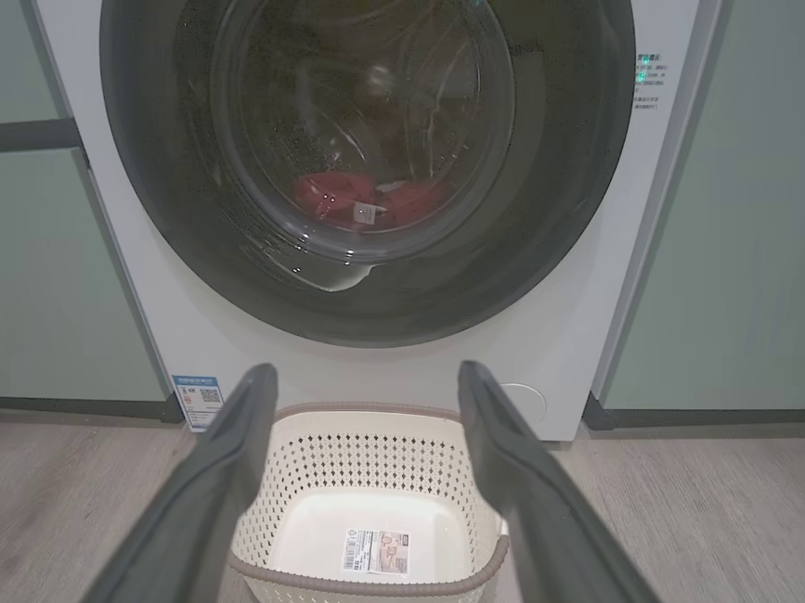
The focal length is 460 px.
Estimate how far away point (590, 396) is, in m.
0.731
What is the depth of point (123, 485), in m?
0.721
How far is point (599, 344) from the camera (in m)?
0.605
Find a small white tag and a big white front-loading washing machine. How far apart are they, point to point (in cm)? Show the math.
Small white tag: pixel (375, 548), depth ≈ 61.0 cm
Big white front-loading washing machine: pixel (375, 159), depth ≈ 58.9 cm
Gap across the image ≈ 51.3 cm
Depth gap = 61.0 - 58.9 = 2.1 cm
Straight-line distance = sqrt(gap across the image^2 + depth gap^2) = sqrt(51.3^2 + 2.1^2) = 51.3 cm
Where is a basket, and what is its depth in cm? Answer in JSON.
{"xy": [367, 479], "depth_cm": 67.0}
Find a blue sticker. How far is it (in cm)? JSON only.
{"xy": [198, 388], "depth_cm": 69.6}
